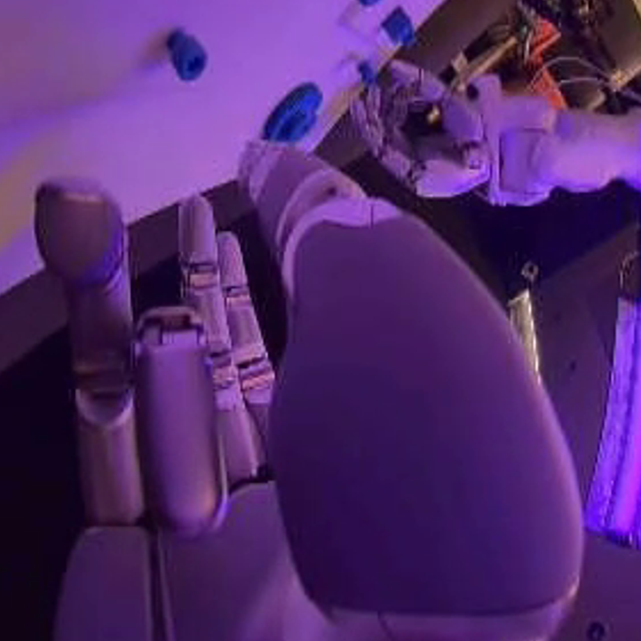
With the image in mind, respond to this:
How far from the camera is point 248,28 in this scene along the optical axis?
12.6 centimetres

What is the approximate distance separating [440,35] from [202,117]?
0.40m

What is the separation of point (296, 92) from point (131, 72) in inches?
6.01

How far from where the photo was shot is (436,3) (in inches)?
9.72

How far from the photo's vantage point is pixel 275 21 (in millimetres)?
136

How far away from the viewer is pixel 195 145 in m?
0.18

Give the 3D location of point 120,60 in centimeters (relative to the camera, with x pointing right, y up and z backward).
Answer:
(-7.8, 7.9, -8.7)

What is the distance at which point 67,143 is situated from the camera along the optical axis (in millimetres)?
94

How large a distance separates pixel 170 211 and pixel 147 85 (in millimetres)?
136

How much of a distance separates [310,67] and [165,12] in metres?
0.15

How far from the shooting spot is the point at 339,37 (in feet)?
0.65

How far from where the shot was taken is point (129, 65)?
92 millimetres

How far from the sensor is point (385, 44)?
0.844 feet

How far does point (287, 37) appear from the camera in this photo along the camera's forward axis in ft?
0.51

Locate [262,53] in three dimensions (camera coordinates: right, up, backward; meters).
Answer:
(-0.034, 0.127, -0.154)

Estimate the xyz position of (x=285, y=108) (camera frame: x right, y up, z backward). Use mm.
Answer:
(-28, 135, -222)

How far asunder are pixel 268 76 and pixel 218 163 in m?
0.08
